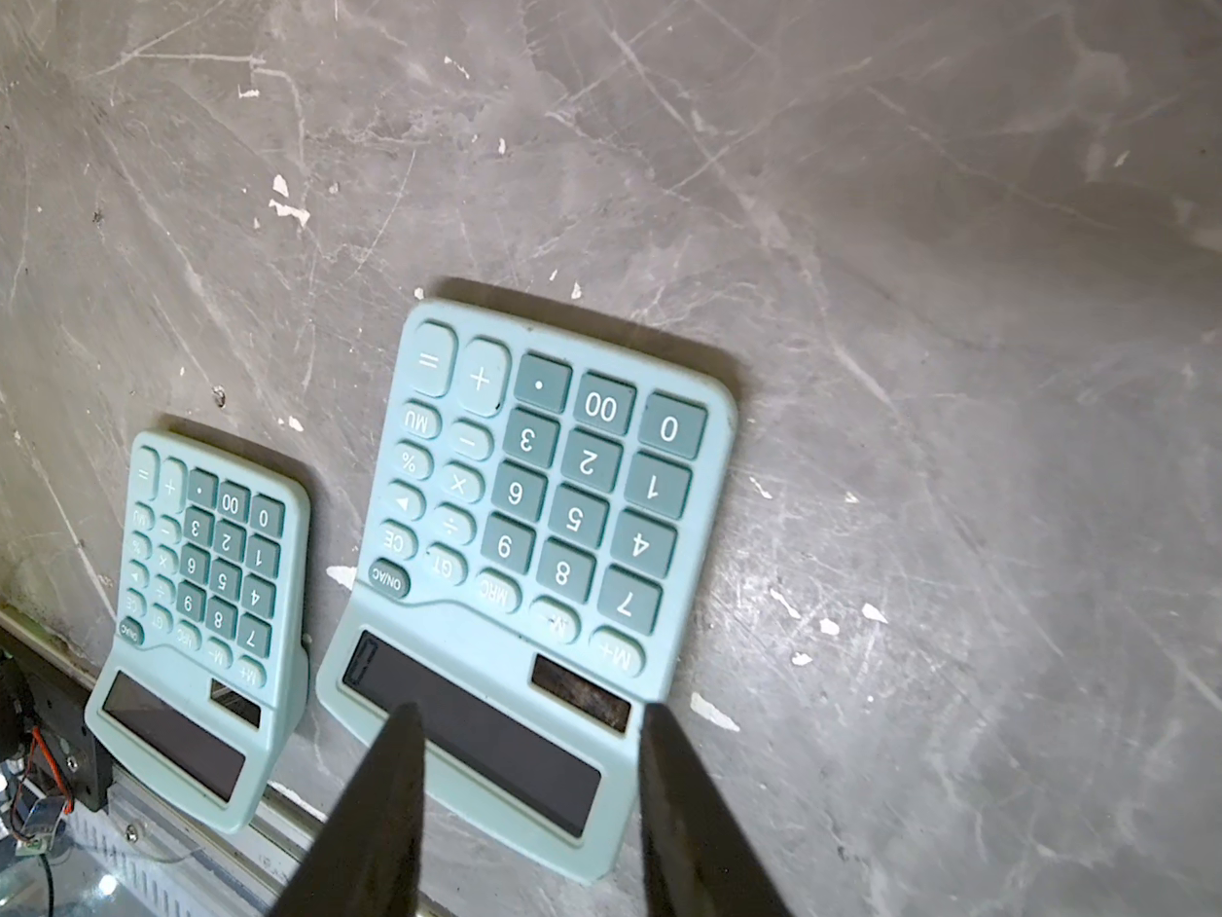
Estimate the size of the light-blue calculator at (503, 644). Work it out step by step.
Physical span ≈ 14.9 cm
Endpoints: (460, 815), (581, 336)
Apparent span = √((581 − 460)² + (815 − 336)²) = 494 px
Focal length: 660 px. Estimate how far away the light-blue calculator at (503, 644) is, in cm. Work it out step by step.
Distance = focal length × physical span / apparent span = 660 × 14.9 / 494 = 19.9 cm
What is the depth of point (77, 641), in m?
0.42
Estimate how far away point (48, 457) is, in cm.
40.6
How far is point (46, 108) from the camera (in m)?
0.36
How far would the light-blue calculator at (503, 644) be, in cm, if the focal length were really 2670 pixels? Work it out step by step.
Distance = focal length × physical span / apparent span = 2670 × 14.9 / 494 = 80.5 cm
